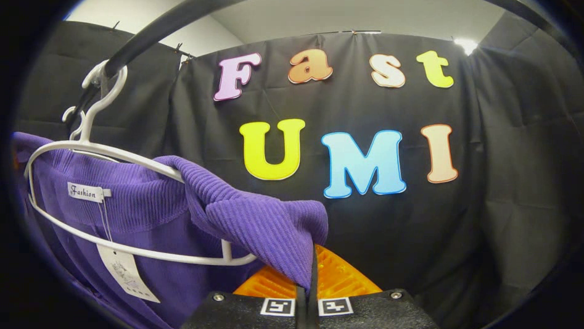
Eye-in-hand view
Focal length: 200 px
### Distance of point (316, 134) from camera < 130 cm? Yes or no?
yes

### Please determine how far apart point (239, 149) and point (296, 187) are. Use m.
Around 0.360 m.

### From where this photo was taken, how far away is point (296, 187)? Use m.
Point (296, 187) sits about 0.866 m away.

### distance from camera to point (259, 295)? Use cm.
It's 7.8 cm away.

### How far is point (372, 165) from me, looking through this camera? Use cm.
It's about 79.3 cm away.

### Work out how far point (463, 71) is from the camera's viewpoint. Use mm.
Somewhere near 679 mm.

